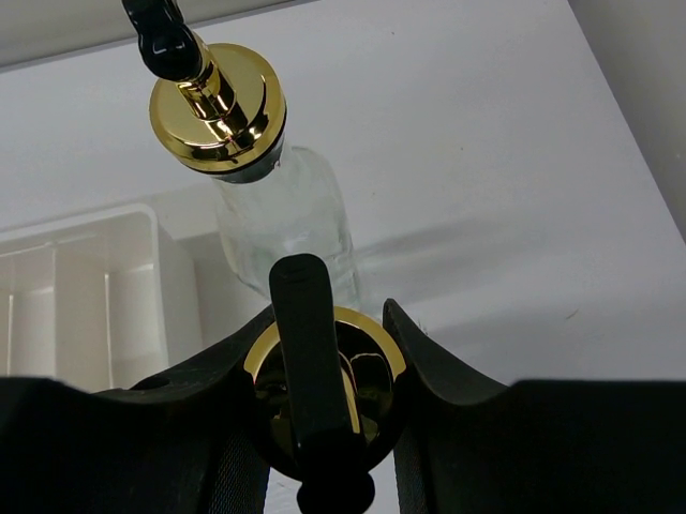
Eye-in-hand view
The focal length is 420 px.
1. Distance from the spot at pixel (165, 129) to the spot at pixel (666, 82) (mm)? A rough figure will do. Reply in plain English.
roughly 434 mm
2. Check which of the spot at pixel (165, 129) and the spot at pixel (417, 178) is farther from the camera. Reply in plain English.
The spot at pixel (417, 178) lies farther out.
3. How far off is the spot at pixel (562, 203) from whoever took this picture (mm)? A rough figure will do. Reply in plain English.
368 mm.
4. Straight-line distance, the spot at pixel (562, 203) to the spot at pixel (61, 196) (mm)? A rough figure will do. Reply in plain English.
462 mm
5. How far apart are the spot at pixel (417, 178) and the spot at pixel (227, 142) in real space, point to point (mm)? A rough figure will do. Reply in plain English.
Roughly 294 mm.
